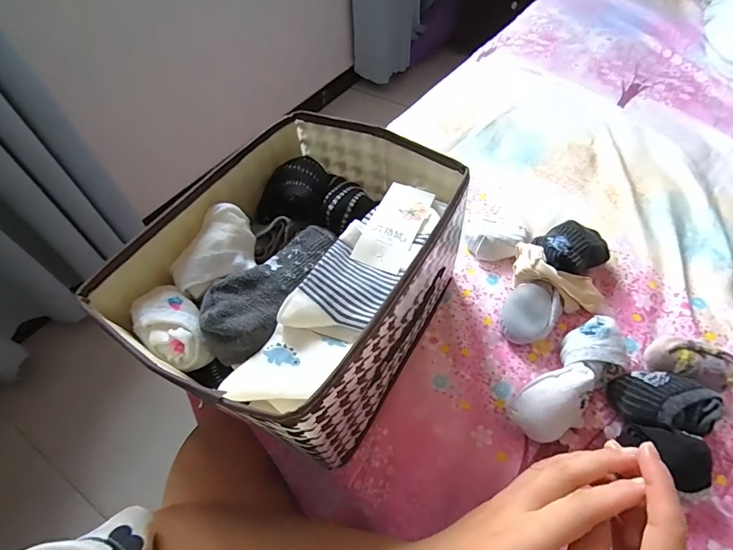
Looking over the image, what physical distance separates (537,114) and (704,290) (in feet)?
1.269

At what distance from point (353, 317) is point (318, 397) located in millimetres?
75

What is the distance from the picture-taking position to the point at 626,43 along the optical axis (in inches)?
33.32

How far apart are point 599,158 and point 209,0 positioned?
1.132 metres

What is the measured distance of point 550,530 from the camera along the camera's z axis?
0.212 metres

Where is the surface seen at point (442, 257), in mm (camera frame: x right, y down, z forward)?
(69, -15, 352)

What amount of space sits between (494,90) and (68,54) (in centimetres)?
88.9

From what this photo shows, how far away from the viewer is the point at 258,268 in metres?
0.336

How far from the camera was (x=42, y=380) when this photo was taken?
38.77 inches

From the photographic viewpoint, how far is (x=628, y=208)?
1.746ft

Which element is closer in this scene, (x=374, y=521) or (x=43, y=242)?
(x=374, y=521)

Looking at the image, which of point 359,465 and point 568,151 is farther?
point 568,151

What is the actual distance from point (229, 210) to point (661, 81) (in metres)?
0.861

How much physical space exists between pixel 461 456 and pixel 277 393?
181 mm

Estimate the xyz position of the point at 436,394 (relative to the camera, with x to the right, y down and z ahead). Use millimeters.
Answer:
(70, 119, 384)

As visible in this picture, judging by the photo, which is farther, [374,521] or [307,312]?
[374,521]

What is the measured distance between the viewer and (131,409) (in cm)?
112.1

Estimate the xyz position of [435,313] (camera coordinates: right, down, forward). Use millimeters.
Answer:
(79, 45, 446)

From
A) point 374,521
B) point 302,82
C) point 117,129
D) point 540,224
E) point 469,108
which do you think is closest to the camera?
point 374,521

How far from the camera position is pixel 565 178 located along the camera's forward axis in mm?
578

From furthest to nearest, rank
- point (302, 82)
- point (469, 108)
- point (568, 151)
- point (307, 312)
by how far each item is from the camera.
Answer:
1. point (302, 82)
2. point (469, 108)
3. point (568, 151)
4. point (307, 312)

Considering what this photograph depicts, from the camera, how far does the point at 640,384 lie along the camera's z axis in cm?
34.5

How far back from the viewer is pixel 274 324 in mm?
309
